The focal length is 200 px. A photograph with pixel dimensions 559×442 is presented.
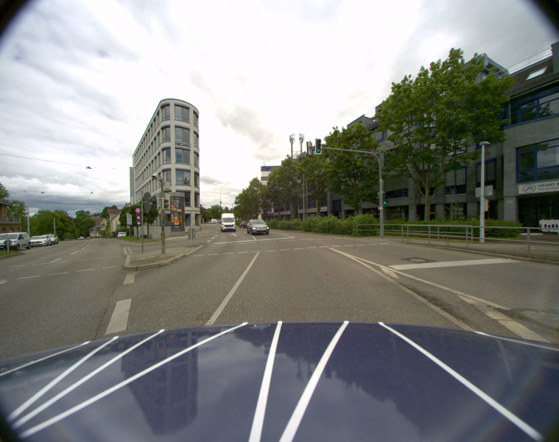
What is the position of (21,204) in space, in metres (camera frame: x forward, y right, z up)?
(77.06, -101.70, 7.17)

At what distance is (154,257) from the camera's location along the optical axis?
10361mm

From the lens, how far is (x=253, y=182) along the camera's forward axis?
195 ft

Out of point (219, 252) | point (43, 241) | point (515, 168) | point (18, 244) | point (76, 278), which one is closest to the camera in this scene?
point (76, 278)

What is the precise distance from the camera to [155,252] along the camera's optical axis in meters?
12.3

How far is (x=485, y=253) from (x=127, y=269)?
530 inches

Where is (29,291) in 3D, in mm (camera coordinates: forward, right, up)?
(5528, -7071, -1925)

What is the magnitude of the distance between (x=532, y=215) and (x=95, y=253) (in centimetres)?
4057

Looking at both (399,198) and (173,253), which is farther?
(399,198)

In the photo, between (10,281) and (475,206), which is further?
(475,206)

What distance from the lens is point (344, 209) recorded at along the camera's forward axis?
3246 centimetres

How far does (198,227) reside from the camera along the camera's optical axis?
33510 millimetres

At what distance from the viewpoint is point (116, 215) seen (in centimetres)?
6869

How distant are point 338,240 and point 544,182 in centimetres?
1505

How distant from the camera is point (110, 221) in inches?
2990

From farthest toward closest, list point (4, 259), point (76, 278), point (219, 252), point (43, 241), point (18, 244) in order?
point (43, 241)
point (18, 244)
point (4, 259)
point (219, 252)
point (76, 278)

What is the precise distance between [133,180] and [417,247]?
67669mm

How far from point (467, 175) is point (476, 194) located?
14.3 meters

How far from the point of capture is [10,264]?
10570mm

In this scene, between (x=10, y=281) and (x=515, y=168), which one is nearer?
(x=10, y=281)

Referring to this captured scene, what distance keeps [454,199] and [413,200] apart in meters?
4.12

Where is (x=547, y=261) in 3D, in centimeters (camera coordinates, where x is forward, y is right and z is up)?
(603, 820, -118)

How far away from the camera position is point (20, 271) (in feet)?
27.7
